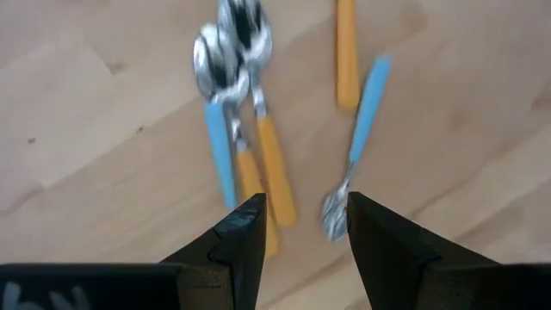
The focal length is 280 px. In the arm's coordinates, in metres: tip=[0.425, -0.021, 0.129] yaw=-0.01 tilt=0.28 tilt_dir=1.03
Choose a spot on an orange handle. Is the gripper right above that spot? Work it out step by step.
Orange handle: at (280, 195)
Spot straight below the gripper: (268, 164)
Error right in the picture ~ 0.009 m
Error up in the picture ~ -0.026 m
Picture right, in the arm's axes = (cos(yaw), sin(yaw)) = (cos(-0.01), sin(-0.01)) = (1.000, -0.010)
Picture up, in the arm's axes = (-sin(yaw), cos(yaw)) = (0.010, 1.000)
Move = error right * picture right + error up * picture up = 0.009 * (1.000, -0.010) + (-0.026) * (0.010, 1.000) = (0.009, -0.026) m
New position = tip + move = (0.425, -0.021) + (0.009, -0.026) = (0.434, -0.047) m
Distance to move = sqrt(0.009**2 + (-0.026)**2) = 0.028 m
Lined up (within 0.02 m)? 0.028 >= 0.02, so no
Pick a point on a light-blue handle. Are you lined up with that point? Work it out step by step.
Light-blue handle: at (374, 89)
Spot straight below the gripper: (268, 164)
Error right in the picture ~ 0.088 m
Error up in the picture ~ 0.063 m
Picture right, in the arm's axes = (cos(yaw), sin(yaw)) = (cos(-0.01), sin(-0.01)) = (1.000, -0.010)
Picture up, in the arm's axes = (-sin(yaw), cos(yaw)) = (0.010, 1.000)
Move = error right * picture right + error up * picture up = 0.088 * (1.000, -0.010) + 0.063 * (0.010, 1.000) = (0.089, 0.062) m
New position = tip + move = (0.425, -0.021) + (0.089, 0.062) = (0.514, 0.041) m
Distance to move = sqrt(0.089**2 + 0.062**2) = 0.108 m
Lined up (within 0.02 m)? 0.108 >= 0.02, so no
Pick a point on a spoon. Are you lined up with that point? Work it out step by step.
Spoon: at (333, 211)
Spot straight below the gripper: (268, 164)
Error right in the picture ~ 0.057 m
Error up in the picture ~ -0.043 m
Picture right, in the arm's axes = (cos(yaw), sin(yaw)) = (cos(-0.01), sin(-0.01)) = (1.000, -0.010)
Picture up, in the arm's axes = (-sin(yaw), cos(yaw)) = (0.010, 1.000)
Move = error right * picture right + error up * picture up = 0.057 * (1.000, -0.010) + (-0.043) * (0.010, 1.000) = (0.057, -0.044) m
New position = tip + move = (0.425, -0.021) + (0.057, -0.044) = (0.482, -0.065) m
Distance to move = sqrt(0.057**2 + (-0.044)**2) = 0.072 m
Lined up (within 0.02 m)? 0.072 >= 0.02, so no
